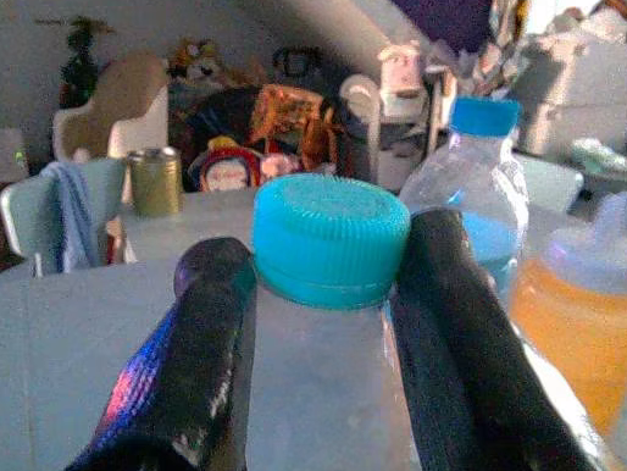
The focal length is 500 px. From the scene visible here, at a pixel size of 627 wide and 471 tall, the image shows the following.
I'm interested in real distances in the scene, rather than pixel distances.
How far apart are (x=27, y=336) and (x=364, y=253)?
393mm

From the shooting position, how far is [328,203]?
9.8 centimetres

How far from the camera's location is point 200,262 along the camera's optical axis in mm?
89

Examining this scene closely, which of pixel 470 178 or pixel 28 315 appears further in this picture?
pixel 28 315

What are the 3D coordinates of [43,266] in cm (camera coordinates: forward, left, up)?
(110.9, 62.9, -7.2)

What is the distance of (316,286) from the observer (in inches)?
3.65

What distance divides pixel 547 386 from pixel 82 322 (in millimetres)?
420

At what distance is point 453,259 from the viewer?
0.278 feet

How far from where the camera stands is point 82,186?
3.600 ft

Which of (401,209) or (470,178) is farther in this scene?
(470,178)

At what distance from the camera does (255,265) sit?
0.323ft

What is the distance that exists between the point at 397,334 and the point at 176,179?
1286mm

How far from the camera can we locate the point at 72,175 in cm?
107.2

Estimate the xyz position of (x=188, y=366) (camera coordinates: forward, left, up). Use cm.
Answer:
(6.2, 1.6, -1.7)

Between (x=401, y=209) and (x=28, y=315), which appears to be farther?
(x=28, y=315)

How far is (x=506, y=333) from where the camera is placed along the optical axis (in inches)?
2.71

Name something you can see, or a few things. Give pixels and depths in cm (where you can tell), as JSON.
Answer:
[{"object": "blue-capped water bottle", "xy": [471, 187]}, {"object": "teal cap", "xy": [332, 237], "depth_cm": 8.9}, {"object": "orange bottle", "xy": [588, 300]}]
